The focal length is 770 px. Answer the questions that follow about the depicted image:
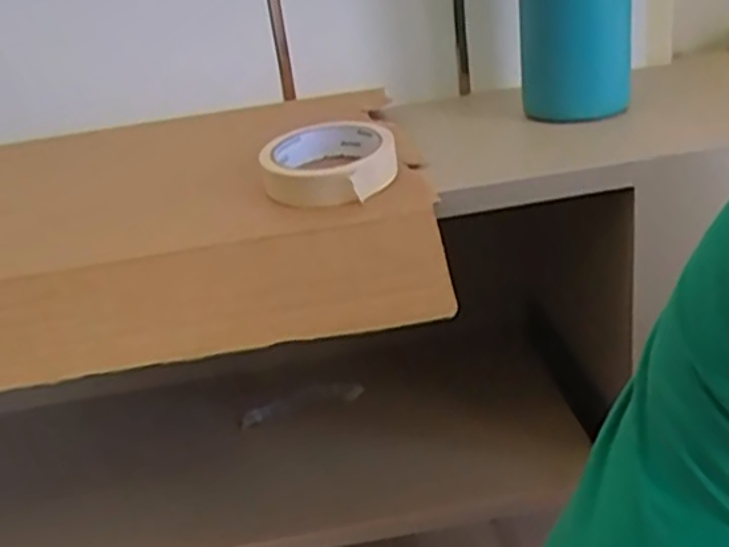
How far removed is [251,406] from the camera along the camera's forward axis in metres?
0.81

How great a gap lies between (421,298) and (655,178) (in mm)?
211

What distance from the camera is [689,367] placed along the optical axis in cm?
25.6

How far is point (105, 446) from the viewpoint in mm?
739

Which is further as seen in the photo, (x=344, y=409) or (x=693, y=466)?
(x=344, y=409)

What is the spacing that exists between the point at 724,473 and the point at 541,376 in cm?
62.5

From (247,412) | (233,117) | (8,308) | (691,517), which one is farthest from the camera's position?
(247,412)

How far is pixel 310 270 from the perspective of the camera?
48.3 cm

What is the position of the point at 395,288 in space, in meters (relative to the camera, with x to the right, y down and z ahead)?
(0.019, 0.010, 0.485)

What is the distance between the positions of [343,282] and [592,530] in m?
0.24

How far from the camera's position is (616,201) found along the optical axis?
1.835 ft

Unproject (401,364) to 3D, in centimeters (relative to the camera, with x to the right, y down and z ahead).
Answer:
(4.1, 10.0, 84.1)

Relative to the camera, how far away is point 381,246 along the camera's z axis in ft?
1.65

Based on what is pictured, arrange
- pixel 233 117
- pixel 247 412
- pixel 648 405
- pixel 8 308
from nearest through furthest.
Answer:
1. pixel 648 405
2. pixel 8 308
3. pixel 233 117
4. pixel 247 412

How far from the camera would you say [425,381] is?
2.776 ft

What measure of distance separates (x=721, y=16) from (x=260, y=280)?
0.63m

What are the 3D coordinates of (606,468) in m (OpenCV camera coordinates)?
(0.093, 0.075, 0.295)

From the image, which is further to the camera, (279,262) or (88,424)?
(88,424)

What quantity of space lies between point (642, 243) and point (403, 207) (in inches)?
7.44

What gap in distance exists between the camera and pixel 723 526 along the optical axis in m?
0.24

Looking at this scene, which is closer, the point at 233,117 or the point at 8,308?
the point at 8,308

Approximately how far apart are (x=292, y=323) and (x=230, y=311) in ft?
0.13

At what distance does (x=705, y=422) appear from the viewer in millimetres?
250
